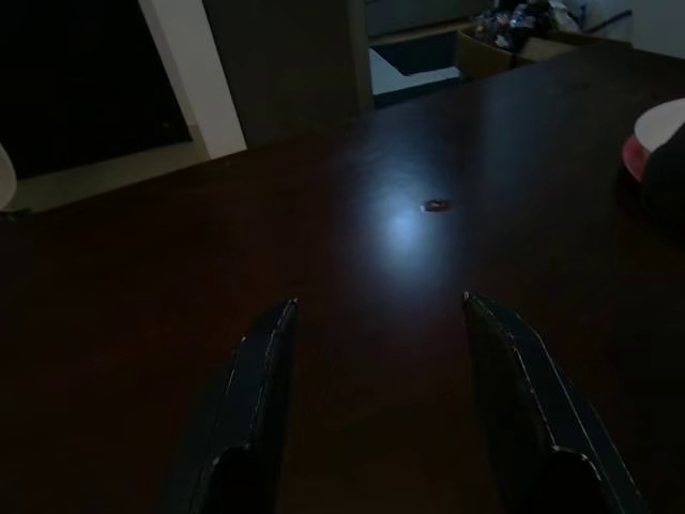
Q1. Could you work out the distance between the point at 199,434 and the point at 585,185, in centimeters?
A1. 42.0 centimeters

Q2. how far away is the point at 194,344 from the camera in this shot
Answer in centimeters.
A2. 32.2 centimeters

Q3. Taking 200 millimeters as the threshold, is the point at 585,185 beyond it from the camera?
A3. yes

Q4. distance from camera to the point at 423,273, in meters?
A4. 0.340 meters

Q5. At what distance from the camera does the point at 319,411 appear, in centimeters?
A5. 26.1 centimeters

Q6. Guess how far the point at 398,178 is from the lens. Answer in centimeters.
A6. 45.3 centimeters

